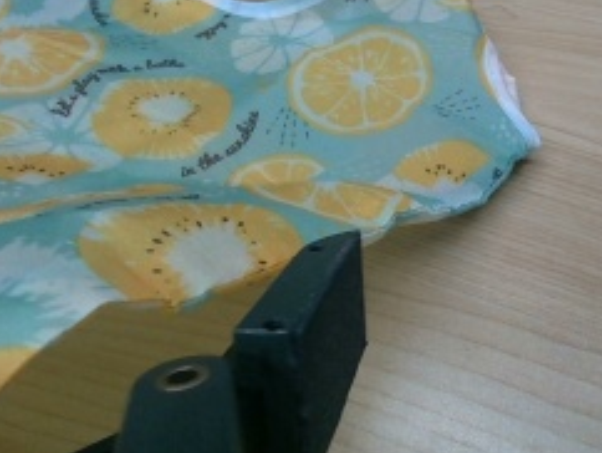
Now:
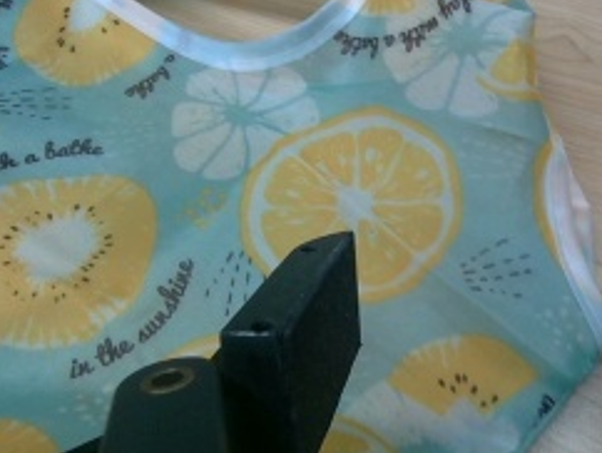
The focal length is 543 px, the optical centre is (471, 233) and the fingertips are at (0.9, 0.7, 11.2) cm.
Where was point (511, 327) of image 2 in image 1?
[470, 134]
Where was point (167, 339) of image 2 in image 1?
[243, 156]
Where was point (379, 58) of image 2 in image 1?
[371, 0]
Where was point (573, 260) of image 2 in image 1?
[506, 101]
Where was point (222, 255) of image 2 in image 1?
[277, 109]
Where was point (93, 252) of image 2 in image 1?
[188, 113]
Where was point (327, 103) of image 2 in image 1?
[338, 29]
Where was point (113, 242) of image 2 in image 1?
[200, 108]
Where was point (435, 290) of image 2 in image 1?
[419, 120]
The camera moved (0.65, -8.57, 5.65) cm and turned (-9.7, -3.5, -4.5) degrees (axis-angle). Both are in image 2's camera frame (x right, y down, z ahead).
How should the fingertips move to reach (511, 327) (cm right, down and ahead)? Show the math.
Same point in image 1: (470, 134)
Lens distortion: small
Without the rotation = (470, 134) rotated by (9.7, 3.5, 4.5) degrees = (516, 36)
Shift in y = 36 - 327 = -291 px
Pixels from centre = 36 - 233 = -197 px
Depth = (focal length · move down - pixels from centre · move ahead) / shift = (543 · (-8.57) - (-197) · 5.65) / (-291) = (-4653.51 - (-1113.05)) / (-291) = -3540.46 / (-291) = 12.2 cm
Right of the camera = (x - centre x) · depth / focal length = (511 - 471) · 12.2 / 543 = 0.9 cm
Down from the camera = (y - centre y) · depth / focal length = (327 - 233) · 12.2 / 543 = 2.1 cm
From the fingertips = (right, down, depth) - fingertips = (0.9, 2.1, 12.2) - (0.9, 0.7, 11.2) = (0.0, 1.4, 1.0) cm
If I closed now, would that point be between the fingertips? maybe
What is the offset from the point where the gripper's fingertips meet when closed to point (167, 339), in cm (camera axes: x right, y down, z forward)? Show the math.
Same point in image 1: (243, 156)
Lens distortion: small
Without the rotation = (243, 156) rotated by (9.7, 3.5, 4.5) degrees = (283, 45)
Shift in y = 45 - 339 = -294 px
Pixels from centre = 45 - 233 = -188 px
Depth = (focal length · move down - pixels from centre · move ahead) / shift = (543 · (-8.57) - (-188) · 5.65) / (-294) = (-4653.51 - (-1062.2)) / (-294) = -3591.31 / (-294) = 12.2 cm
Right of the camera = (x - centre x) · depth / focal length = (167 - 471) · 12.2 / 543 = -6.8 cm
Down from the camera = (y - centre y) · depth / focal length = (339 - 233) · 12.2 / 543 = 2.4 cm
From the fingertips = (right, down, depth) - fingertips = (-6.8, 2.4, 12.2) - (0.9, 0.7, 11.2) = (-7.7, 1.7, 1.0) cm
If I closed now, would that point be between the fingertips? no
